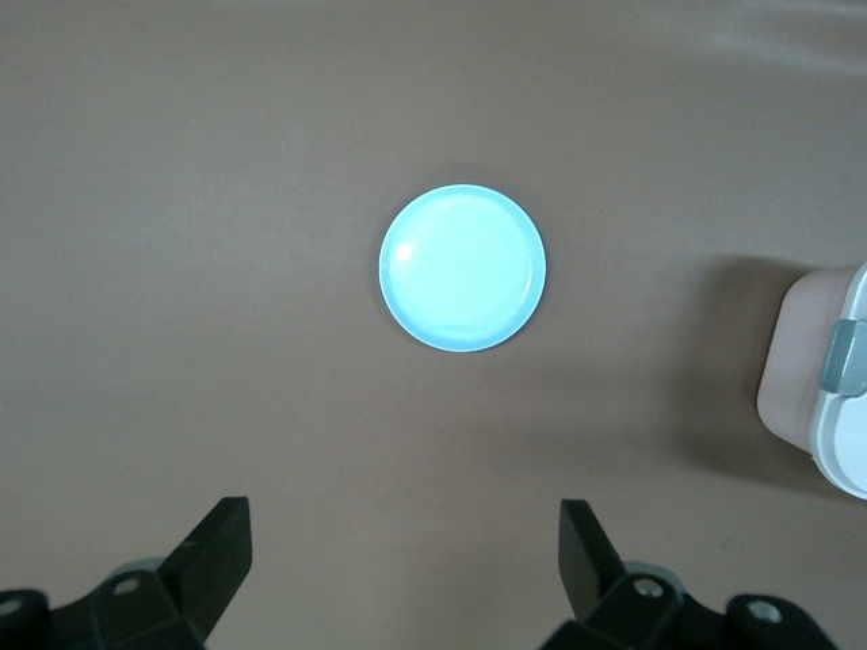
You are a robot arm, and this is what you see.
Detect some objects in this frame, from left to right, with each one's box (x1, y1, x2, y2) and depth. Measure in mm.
light blue plate: [379, 184, 546, 352], 598 mm
white plastic food container: [757, 264, 867, 500], 493 mm

